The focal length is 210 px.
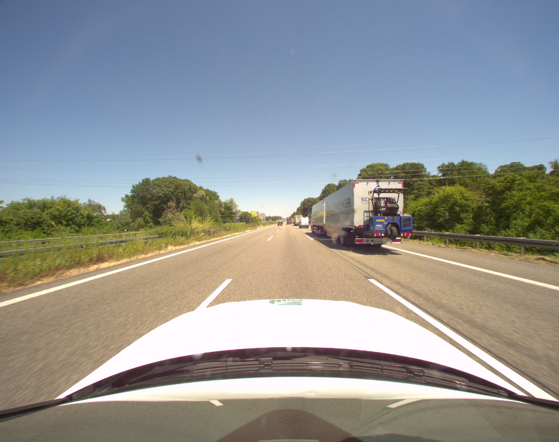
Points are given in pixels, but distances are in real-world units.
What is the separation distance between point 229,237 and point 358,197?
52.1ft

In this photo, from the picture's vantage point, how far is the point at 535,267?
261 inches

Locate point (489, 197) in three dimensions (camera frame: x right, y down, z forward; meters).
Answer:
(14.24, -1.54, 14.47)

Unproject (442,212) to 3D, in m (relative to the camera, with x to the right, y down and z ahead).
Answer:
(13.04, -0.59, 17.19)

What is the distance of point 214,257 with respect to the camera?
30.0 feet

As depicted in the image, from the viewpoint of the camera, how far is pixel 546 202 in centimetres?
1195

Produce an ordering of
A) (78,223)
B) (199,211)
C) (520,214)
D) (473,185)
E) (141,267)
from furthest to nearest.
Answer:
(199,211)
(78,223)
(473,185)
(520,214)
(141,267)

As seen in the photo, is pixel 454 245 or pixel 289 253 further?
pixel 454 245

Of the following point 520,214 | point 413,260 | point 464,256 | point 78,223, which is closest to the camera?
point 413,260

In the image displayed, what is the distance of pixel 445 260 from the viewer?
803cm

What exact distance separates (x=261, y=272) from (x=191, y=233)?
12.9m

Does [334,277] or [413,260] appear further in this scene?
[413,260]

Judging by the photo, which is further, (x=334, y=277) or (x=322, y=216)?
(x=322, y=216)

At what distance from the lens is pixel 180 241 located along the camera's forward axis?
46.5ft

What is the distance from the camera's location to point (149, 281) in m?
5.45

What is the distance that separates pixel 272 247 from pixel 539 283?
10.4 m

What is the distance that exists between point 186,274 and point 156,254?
215 inches

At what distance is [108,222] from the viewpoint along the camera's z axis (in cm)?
3568

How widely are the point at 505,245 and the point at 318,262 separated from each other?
1088 centimetres

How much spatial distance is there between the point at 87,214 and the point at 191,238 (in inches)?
1072

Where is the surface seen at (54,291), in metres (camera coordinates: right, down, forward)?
(-5.31, 1.64, 4.85)

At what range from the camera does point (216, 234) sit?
2081cm

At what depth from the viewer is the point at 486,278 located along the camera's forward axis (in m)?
5.44
